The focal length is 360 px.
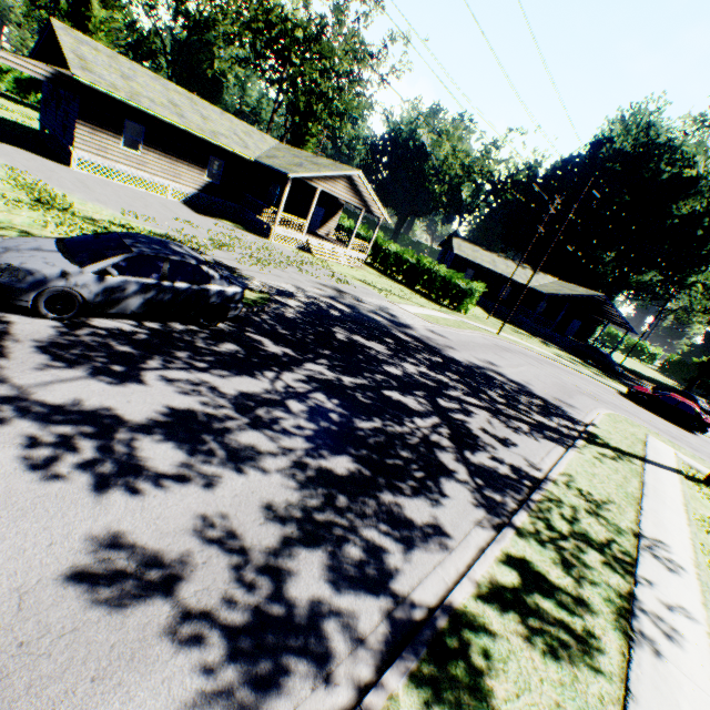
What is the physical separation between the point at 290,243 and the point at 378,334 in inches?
567

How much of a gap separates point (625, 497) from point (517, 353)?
610 inches

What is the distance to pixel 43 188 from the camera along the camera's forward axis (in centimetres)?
1421

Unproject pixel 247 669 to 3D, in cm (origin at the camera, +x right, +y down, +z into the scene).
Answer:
(-99, 291, 328)

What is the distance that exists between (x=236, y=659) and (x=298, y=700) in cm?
67

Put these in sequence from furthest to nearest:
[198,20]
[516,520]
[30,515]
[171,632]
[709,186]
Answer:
[198,20] → [709,186] → [516,520] → [30,515] → [171,632]

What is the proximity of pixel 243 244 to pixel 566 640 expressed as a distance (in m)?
20.5

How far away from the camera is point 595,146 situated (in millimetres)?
53906

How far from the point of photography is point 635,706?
4383 millimetres

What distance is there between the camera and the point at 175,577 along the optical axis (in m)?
3.71

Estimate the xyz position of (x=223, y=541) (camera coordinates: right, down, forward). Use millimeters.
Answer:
(-1575, 2240, 4254)

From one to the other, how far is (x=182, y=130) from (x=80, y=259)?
65.9 feet

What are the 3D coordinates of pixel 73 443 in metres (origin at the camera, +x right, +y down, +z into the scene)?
(-3.66, 1.15, 4.62)

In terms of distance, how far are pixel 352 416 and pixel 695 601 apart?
750cm

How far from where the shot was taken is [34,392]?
5098mm

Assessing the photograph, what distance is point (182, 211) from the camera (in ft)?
71.0

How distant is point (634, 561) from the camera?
720cm

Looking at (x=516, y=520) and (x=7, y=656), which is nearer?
(x=7, y=656)

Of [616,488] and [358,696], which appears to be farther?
[616,488]

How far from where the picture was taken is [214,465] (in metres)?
5.22

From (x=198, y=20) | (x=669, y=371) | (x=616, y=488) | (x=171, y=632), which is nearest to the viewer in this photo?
(x=171, y=632)

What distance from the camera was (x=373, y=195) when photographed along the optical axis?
28000 mm

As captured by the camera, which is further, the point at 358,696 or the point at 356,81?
the point at 356,81
